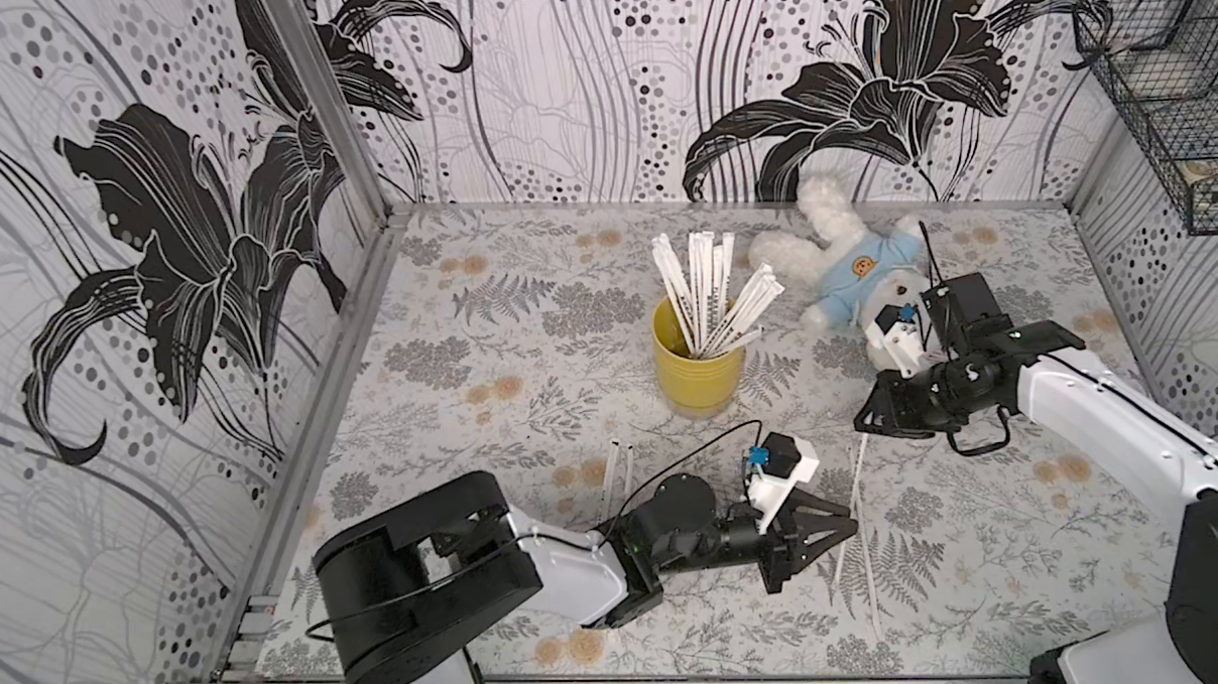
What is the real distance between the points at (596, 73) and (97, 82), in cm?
58.8
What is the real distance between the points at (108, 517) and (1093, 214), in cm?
139.6
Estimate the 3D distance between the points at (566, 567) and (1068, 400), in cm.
40.7
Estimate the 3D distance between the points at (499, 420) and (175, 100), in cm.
52.3
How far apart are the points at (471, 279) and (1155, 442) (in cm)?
93.6
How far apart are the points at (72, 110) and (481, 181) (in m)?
0.615
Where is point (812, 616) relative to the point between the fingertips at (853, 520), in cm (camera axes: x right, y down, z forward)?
-3.0, 13.3, 7.7
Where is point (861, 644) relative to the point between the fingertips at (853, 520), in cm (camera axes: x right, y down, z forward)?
2.1, 15.5, 5.6
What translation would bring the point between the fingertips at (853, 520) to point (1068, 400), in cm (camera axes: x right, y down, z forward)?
12.8, -15.3, -18.0
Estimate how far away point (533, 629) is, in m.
0.823
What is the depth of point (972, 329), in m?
0.702
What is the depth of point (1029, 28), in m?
1.039
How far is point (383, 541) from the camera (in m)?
0.486
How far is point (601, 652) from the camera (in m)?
0.809
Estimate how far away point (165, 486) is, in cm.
79.1
